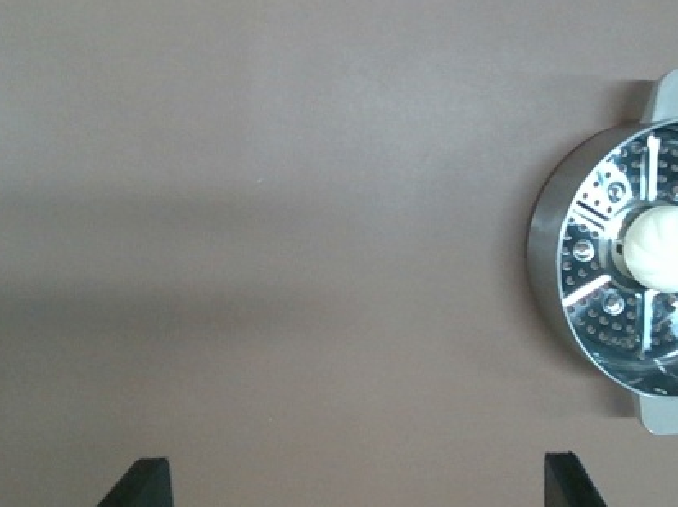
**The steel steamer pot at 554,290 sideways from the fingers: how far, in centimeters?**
right by 14

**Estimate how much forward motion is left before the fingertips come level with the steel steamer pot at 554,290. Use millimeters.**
350

